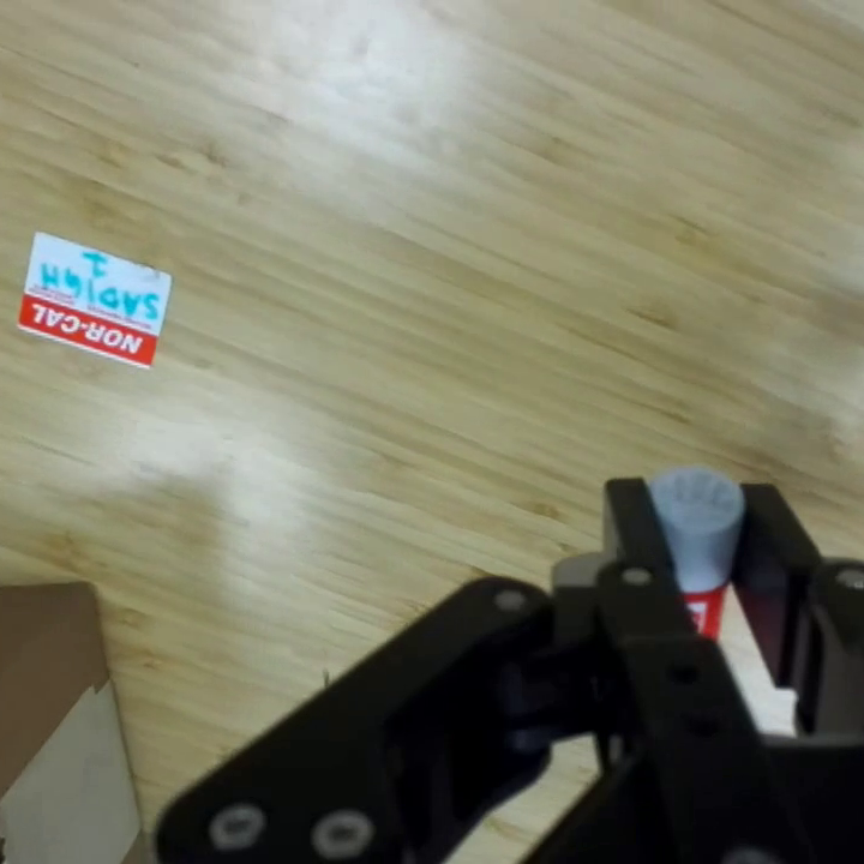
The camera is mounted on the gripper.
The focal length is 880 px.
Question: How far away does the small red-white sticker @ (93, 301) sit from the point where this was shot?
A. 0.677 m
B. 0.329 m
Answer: B

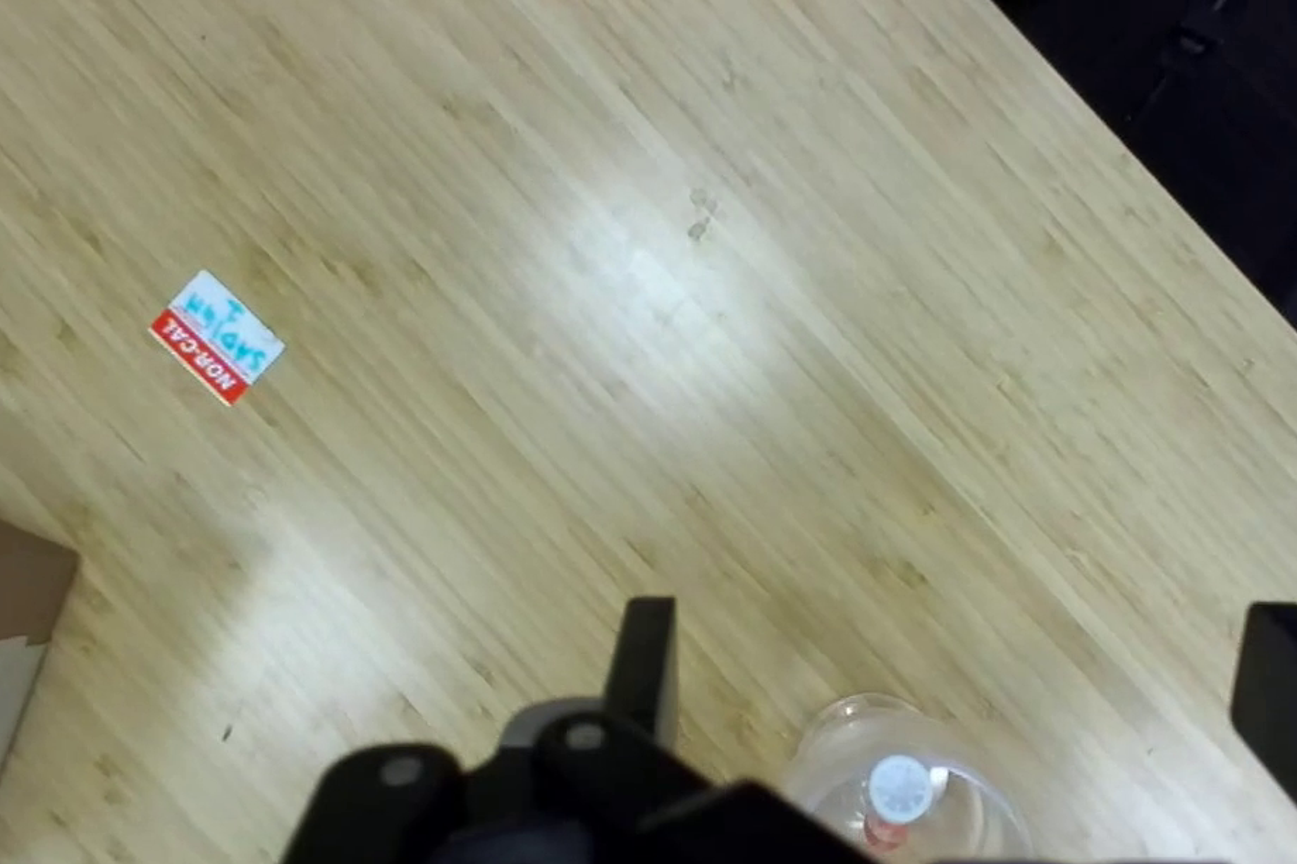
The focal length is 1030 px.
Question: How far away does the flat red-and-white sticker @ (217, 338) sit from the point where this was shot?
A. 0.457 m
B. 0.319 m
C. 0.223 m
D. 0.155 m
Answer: A

